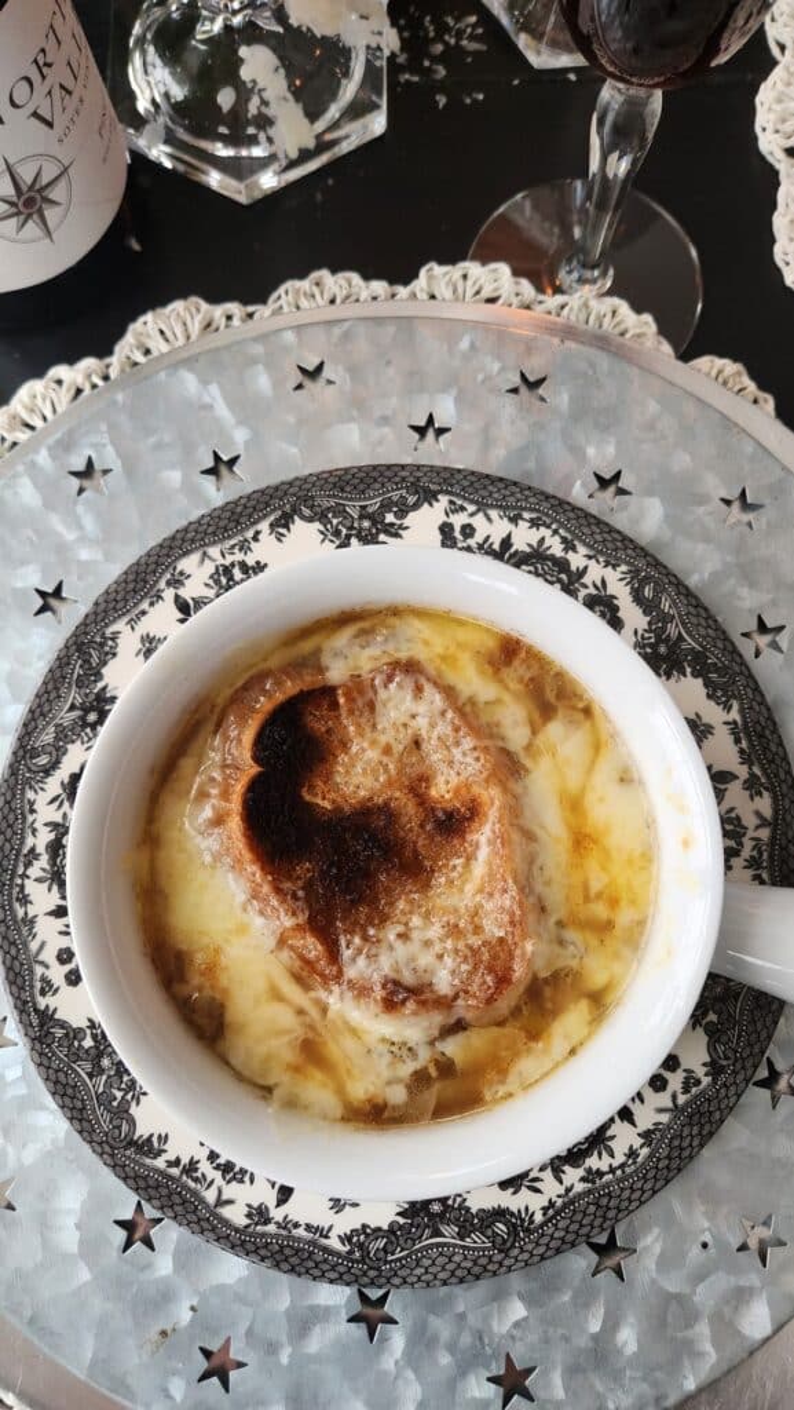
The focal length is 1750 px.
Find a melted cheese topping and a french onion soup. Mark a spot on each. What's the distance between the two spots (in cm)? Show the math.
Melted cheese topping: at (562, 883), depth ≈ 42.8 cm
French onion soup: at (394, 869), depth ≈ 43.3 cm
Difference across the image ≈ 4.1 cm
Depth difference = 43.3 − 42.8 = 0.5 cm
Distance = √(difference across the image² + depth difference²) = √(4.1² + 0.5²) = 4.1 cm
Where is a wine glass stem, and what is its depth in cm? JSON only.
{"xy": [608, 181], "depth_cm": 48.7}
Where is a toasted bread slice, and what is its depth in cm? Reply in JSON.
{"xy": [373, 842], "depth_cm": 43.4}
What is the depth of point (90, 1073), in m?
0.442
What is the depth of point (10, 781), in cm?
45.2
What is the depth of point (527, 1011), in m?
0.428
